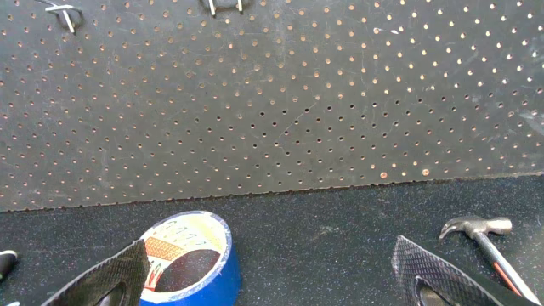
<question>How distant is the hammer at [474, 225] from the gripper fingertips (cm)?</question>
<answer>25.7 centimeters</answer>
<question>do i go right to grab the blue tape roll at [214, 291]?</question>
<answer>Nope</answer>
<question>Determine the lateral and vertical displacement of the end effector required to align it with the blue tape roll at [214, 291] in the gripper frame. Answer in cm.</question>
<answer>Left 4.3 centimeters and down 11.3 centimeters</answer>
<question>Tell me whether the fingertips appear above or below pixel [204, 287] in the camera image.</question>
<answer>Above</answer>
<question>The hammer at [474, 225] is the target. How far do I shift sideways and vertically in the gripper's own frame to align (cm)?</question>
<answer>Right 19.2 centimeters and down 11.0 centimeters</answer>
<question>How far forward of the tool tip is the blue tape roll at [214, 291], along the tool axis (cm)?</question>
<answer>5.9 centimeters</answer>
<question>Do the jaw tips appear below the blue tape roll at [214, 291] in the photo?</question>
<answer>Nope</answer>
